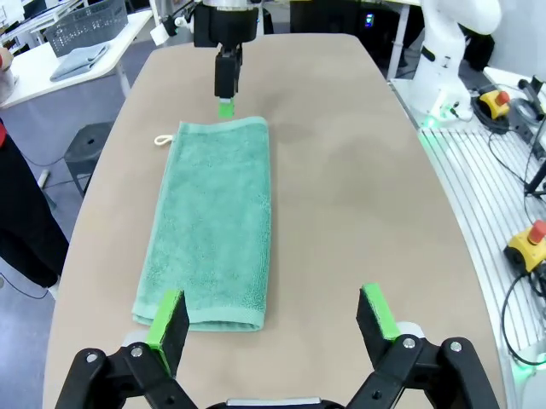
How far from the surface at column 444, row 222 is the surface at column 424, row 368? Give it in centimeters. A rough figure will do. Answer: 38
How far from the surface at column 87, row 95 is the surface at column 361, row 192? Give it in centimeters. A rough figure will do. Answer: 281
How far from the surface at column 140, row 239 is the surface at column 297, row 268? Give it in centimeters. A rough figure will do. Answer: 22
Estimate the distance from the camera to the surface at column 87, row 95. Give it in centimeters. A rough figure will do. Answer: 233
Please tell me the depth of the surface at column 444, row 222 as seen from the camera. Give it in centimeters. A rough figure will do. Answer: 41
Camera-to-surface at column 140, row 239 range? Give it in centimeters. A rough figure will do. Answer: 41
Checking: how far is the surface at column 297, row 268 from my camera right now? Give it in centimeters. A rough figure will do. Answer: 38
How far off is the surface at column 380, row 147 from whoever took this picture? Give it in centimeters. A rough figure will do. Answer: 51
